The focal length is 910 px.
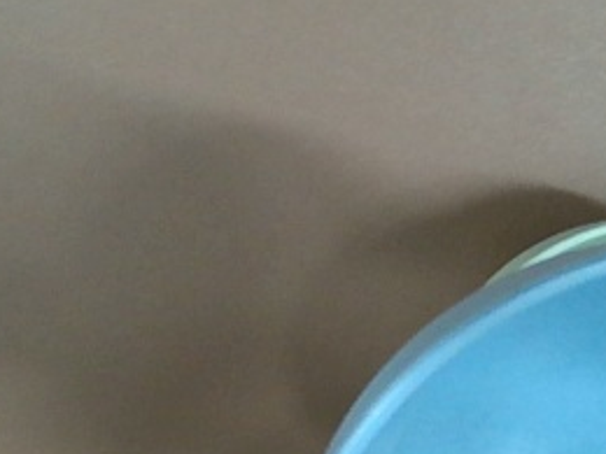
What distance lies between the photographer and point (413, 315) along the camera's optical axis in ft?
1.067

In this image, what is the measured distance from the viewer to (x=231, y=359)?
0.325 m

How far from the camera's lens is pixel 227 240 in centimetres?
31.8

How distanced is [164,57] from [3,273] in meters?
0.093

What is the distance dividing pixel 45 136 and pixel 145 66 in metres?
0.041

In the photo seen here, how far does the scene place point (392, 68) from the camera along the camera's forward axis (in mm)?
309

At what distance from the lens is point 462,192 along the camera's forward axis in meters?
0.317

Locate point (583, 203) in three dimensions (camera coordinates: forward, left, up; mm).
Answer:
(320, -101, 8)

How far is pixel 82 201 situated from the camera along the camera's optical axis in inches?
12.33

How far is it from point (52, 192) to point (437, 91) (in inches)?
5.31

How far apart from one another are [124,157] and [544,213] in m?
0.147

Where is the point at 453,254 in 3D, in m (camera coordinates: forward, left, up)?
(0.321, -0.054, -0.010)

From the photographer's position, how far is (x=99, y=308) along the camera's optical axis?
0.320 meters

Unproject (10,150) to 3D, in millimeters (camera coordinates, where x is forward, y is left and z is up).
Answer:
(309, 97, 25)

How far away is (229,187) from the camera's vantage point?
314 millimetres

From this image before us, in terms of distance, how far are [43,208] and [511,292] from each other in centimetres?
21.2

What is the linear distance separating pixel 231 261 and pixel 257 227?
1.5 centimetres

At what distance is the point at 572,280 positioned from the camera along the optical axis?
0.135 m
